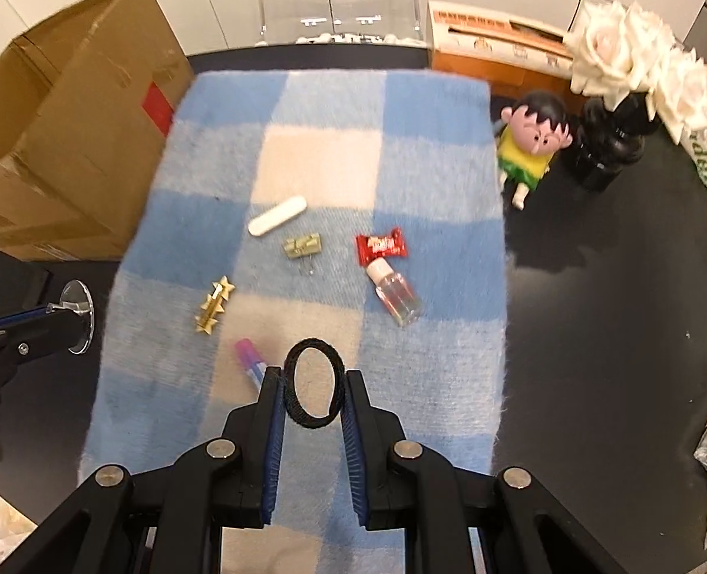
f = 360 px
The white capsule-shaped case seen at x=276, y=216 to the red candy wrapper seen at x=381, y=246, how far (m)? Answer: 0.11
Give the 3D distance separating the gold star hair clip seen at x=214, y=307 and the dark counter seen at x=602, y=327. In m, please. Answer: 0.41
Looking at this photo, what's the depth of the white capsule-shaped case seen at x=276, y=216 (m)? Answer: 0.35
